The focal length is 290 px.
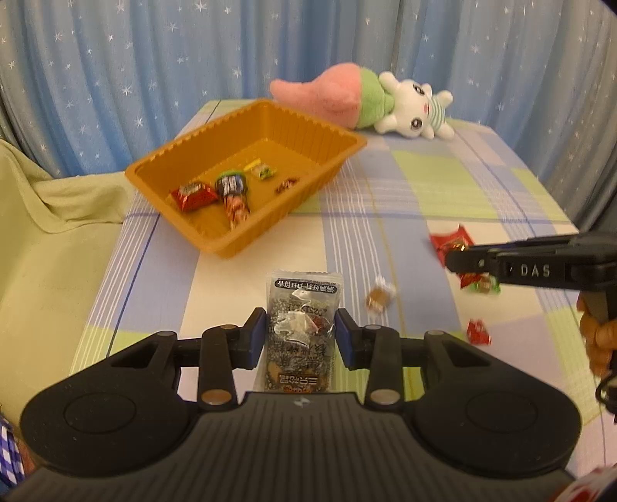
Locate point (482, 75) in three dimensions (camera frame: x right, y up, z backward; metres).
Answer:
(0.504, 0.472, -0.585)

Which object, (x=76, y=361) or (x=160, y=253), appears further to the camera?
(x=160, y=253)

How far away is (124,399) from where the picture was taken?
2.02 inches

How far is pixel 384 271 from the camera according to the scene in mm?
317

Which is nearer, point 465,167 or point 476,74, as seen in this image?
point 465,167

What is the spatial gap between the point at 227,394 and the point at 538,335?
14.55 inches

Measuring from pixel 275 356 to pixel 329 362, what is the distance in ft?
0.093

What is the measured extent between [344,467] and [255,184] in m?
0.392

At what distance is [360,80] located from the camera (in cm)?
45.8

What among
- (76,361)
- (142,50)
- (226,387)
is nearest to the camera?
(226,387)

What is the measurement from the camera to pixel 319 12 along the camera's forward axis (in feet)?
1.884

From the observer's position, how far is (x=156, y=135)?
77.1 centimetres

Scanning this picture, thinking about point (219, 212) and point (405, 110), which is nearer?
point (219, 212)

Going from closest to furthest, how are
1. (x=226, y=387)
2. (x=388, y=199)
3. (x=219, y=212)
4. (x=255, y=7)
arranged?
1. (x=226, y=387)
2. (x=219, y=212)
3. (x=388, y=199)
4. (x=255, y=7)

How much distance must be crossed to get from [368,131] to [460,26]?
44.8 cm

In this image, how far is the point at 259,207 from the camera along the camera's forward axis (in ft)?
1.220

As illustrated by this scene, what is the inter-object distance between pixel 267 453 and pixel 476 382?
54 mm

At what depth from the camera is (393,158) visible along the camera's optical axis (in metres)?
0.475

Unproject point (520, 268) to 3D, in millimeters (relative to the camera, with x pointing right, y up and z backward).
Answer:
(130, -14, -134)

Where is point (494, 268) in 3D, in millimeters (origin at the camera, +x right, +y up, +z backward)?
(121, -15, -151)

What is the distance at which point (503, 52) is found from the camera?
1.652ft

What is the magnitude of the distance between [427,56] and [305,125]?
0.526 m

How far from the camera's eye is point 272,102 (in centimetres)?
44.6
